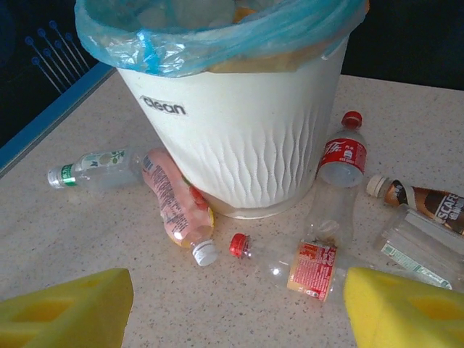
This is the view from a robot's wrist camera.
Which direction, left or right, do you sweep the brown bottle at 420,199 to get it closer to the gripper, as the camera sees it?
Left
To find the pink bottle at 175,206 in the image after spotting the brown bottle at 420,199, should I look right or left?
Left
